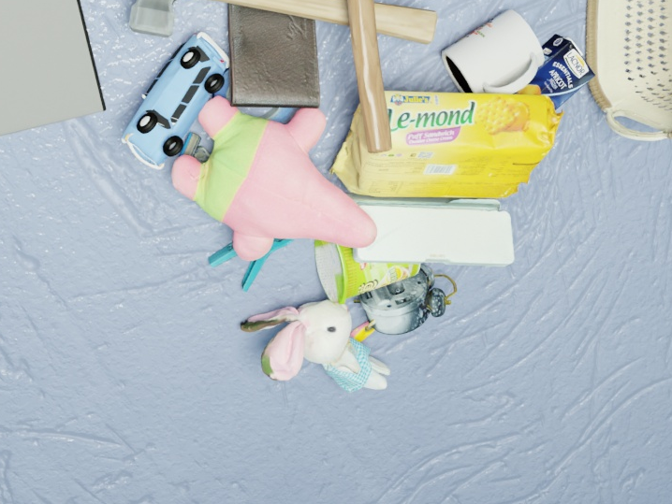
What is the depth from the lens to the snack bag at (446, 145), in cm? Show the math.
Opposite edges: (342, 142), (552, 148)
Actual span across the view ~ 23.7 cm
Span in the image = sqrt((552 - 342)**2 + (148 - 142)**2) = 210 px
Focal length ~ 860 px
Depth = focal length * actual span / span in the image = 860 * 23.7 / 210 = 97.1 cm
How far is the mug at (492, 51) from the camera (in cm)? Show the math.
Opposite edges: (457, 85), (535, 35)
Actual span across the view ~ 10.6 cm
Span in the image = sqrt((535 - 457)**2 + (85 - 35)**2) = 93 px
Depth = focal length * actual span / span in the image = 860 * 10.6 / 93 = 98.0 cm
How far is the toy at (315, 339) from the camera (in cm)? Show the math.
Opposite edges: (241, 323), (386, 387)
Actual span across the view ~ 19.8 cm
Span in the image = sqrt((386 - 241)**2 + (387 - 323)**2) = 158 px
Depth = focal length * actual span / span in the image = 860 * 19.8 / 158 = 107.8 cm
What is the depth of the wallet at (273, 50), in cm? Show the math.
Opposite edges: (271, 11), (271, 106)
Actual span across the view ~ 10.3 cm
Span in the image = 106 - 11 = 95 px
Depth = focal length * actual span / span in the image = 860 * 10.3 / 95 = 93.2 cm
